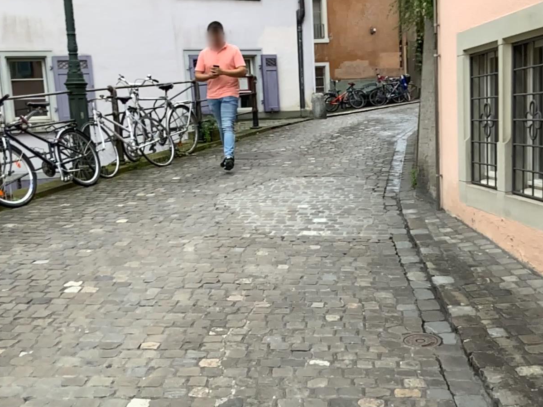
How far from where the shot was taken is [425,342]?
10.8 ft

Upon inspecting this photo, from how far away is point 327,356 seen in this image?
3217mm

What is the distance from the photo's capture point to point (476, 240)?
4.88m

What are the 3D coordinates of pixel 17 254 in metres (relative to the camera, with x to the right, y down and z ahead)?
(-1.75, 0.35, 5.06)

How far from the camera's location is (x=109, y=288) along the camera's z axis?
4.26 m

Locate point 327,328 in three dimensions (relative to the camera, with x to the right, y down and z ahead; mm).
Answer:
(274, 617, 3530)

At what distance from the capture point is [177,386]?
2.96 metres

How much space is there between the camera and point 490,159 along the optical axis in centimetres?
488

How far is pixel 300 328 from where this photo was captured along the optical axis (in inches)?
140

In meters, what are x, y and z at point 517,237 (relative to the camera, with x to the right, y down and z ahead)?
(1.49, 0.20, 4.31)

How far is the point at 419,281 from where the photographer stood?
13.6 feet

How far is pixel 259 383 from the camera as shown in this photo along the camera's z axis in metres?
2.97
